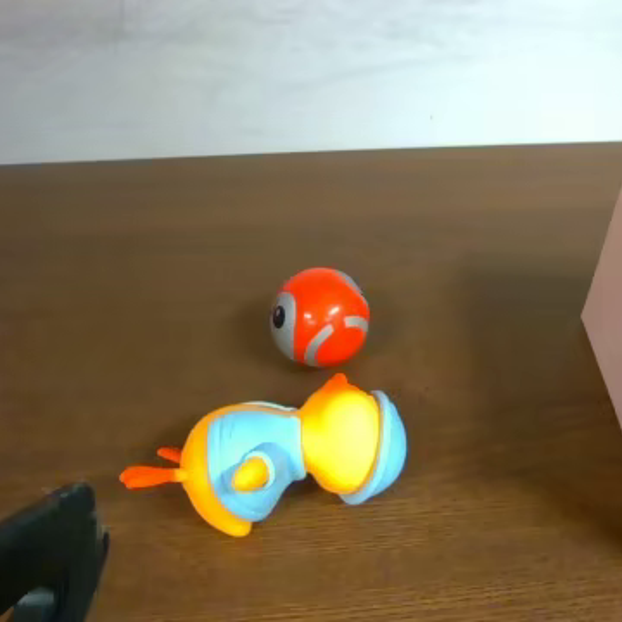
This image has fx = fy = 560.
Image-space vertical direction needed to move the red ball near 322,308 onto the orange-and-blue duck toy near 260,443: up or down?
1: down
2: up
1: down
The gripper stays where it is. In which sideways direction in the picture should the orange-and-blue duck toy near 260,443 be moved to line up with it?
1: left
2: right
2: right
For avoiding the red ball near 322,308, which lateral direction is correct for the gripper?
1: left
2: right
2: right
